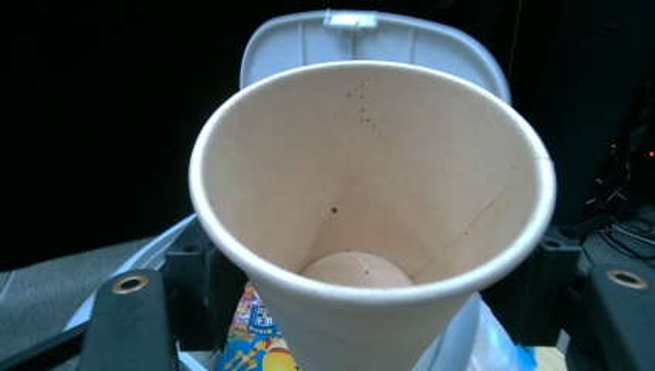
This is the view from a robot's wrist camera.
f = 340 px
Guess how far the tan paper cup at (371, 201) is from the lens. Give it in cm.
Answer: 13.1 centimetres
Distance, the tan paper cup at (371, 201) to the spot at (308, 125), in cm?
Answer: 4.8 centimetres
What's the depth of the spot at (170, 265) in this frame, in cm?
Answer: 7.0 centimetres
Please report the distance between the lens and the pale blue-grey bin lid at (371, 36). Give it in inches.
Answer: 6.5 inches
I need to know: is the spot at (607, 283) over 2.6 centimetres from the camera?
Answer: Yes
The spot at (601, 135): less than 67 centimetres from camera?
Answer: No
